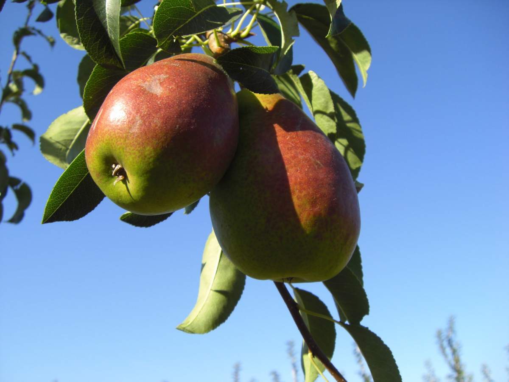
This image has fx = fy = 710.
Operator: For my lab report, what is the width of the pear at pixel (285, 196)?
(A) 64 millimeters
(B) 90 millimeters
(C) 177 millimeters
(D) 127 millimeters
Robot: A
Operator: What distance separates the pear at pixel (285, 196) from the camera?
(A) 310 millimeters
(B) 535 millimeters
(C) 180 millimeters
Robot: A
